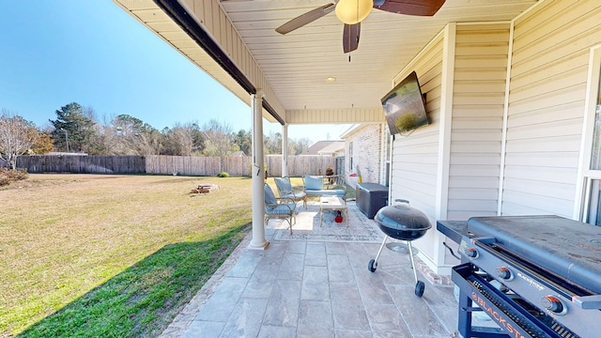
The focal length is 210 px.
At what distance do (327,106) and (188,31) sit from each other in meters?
4.54

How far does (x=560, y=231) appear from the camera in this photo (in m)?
1.20

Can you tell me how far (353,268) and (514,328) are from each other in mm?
1723

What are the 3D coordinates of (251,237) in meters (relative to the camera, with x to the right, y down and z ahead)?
(-0.87, 1.20, 3.67)

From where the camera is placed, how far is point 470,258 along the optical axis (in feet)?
4.20

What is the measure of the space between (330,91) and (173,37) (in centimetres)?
315

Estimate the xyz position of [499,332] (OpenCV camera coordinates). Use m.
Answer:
(1.44, 1.19, 1.51)

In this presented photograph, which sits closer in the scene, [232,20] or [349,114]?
[232,20]

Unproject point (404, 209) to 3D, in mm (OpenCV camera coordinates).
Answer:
(1125, 443, 2256)

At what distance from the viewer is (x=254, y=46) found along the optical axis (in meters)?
2.59

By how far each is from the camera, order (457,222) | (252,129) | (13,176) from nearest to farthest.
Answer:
(457,222), (252,129), (13,176)

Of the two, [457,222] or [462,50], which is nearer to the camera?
[457,222]

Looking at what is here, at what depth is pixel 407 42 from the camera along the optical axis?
2570 mm

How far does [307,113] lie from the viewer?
6227mm

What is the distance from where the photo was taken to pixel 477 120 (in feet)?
7.44

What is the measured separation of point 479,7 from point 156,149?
2383 centimetres

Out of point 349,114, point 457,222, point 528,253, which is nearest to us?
point 528,253

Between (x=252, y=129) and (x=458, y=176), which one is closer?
(x=458, y=176)

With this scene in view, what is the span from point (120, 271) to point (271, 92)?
12.2 ft

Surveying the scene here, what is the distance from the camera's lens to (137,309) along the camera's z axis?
6.42ft

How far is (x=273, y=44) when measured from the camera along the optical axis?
8.36 ft

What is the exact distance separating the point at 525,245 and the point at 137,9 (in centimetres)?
294

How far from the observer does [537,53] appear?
6.19 feet
